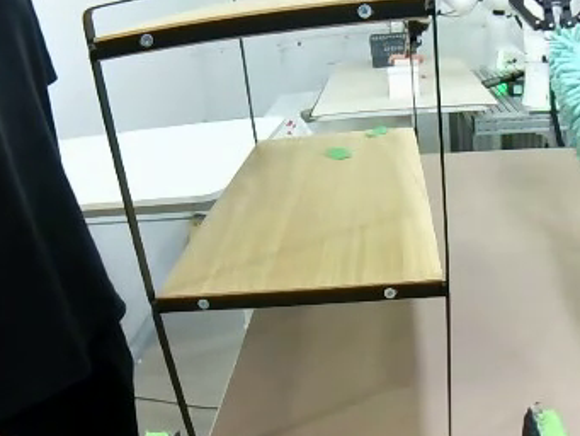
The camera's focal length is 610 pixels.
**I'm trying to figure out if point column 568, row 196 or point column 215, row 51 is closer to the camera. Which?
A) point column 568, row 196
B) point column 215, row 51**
A

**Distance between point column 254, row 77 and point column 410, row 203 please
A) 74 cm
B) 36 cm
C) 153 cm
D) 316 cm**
D

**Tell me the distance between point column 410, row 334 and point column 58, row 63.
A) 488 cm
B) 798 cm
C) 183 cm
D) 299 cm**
C

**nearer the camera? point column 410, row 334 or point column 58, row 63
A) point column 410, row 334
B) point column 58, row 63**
A

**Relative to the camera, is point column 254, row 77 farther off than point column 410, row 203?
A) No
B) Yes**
B

